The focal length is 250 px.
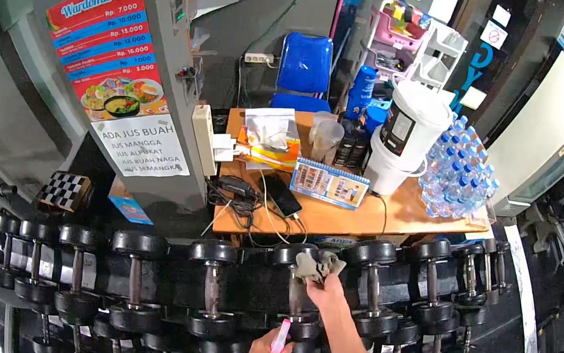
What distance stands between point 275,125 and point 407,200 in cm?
59.3

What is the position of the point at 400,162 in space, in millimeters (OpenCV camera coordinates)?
(370, -50, 736)

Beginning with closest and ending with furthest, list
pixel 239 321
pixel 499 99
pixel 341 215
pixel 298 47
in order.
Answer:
pixel 239 321, pixel 341 215, pixel 298 47, pixel 499 99

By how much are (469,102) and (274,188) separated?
2.339 metres

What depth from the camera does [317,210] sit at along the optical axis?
0.826m

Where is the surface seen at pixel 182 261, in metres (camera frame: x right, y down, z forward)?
(-0.274, 0.229, 0.628)

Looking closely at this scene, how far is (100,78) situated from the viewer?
0.373m

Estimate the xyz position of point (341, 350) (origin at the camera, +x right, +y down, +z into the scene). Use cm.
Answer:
(11.5, 31.9, 38.2)

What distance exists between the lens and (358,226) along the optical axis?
2.660 ft

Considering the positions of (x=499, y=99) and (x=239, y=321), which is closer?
(x=239, y=321)

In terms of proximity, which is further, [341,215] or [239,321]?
[341,215]

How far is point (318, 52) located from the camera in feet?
5.149

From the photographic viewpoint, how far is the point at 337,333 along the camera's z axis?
400 mm

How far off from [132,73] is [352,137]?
0.696 m

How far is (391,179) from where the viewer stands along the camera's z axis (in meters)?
0.819

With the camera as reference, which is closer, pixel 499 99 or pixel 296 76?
pixel 296 76

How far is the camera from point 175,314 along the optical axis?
0.584 meters

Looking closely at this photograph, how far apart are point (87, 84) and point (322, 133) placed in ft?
2.374

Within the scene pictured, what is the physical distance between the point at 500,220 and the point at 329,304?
2.329 meters

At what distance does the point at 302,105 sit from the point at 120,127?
1.487 metres

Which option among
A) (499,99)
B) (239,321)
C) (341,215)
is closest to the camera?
(239,321)

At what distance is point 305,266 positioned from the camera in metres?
0.519

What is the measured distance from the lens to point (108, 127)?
1.573ft
